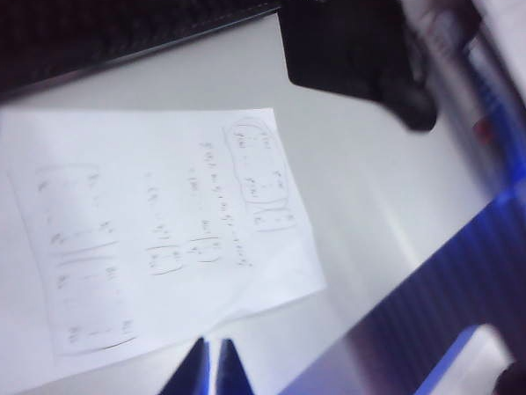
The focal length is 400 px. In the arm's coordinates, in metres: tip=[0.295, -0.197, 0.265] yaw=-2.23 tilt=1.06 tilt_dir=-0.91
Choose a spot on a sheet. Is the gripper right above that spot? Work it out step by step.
Sheet: pixel (140, 228)
Where the gripper would land: (98, 380)
Offset right in the image ≈ 0.010 m
Offset up in the image ≈ 0.116 m
Image right, in the arm's axes = (cos(yaw), sin(yaw)) = (cos(-2.23), sin(-2.23)) = (-0.612, -0.790)
Image up, in the arm's axes = (-sin(yaw), cos(yaw)) = (0.790, -0.612)
Move = offset right · image right + offset up · image up = 0.010 · (-0.612, -0.790) + 0.116 · (0.790, -0.612) = (0.086, -0.079) m
New position = tip + move = (0.295, -0.197) + (0.086, -0.079) = (0.381, -0.276) m
Length of the move = √(0.086² + (-0.079)²) = 0.117 m
Lined up (within 0.02 m)? 0.117 ≥ 0.02, so no
